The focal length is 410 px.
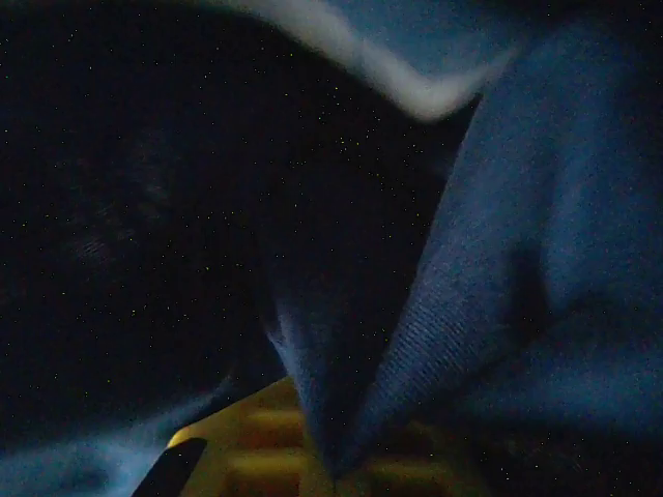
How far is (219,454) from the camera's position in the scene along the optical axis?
59 mm

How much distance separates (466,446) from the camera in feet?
0.202

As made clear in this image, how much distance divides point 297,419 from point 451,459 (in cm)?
2.6

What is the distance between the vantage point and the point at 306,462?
0.189 ft

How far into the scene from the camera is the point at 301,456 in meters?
0.059

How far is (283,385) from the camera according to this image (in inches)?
3.18

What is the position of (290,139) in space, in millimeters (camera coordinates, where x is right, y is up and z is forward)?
(-13, 36, 135)

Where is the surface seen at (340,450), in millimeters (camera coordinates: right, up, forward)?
(2, -30, 61)

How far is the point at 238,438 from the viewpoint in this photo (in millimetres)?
65

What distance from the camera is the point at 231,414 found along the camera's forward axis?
71mm

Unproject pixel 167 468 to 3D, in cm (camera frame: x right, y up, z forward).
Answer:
(-2.3, -3.1, 5.6)

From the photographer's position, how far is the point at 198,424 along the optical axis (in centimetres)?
6.8

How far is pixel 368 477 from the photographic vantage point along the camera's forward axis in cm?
5.5
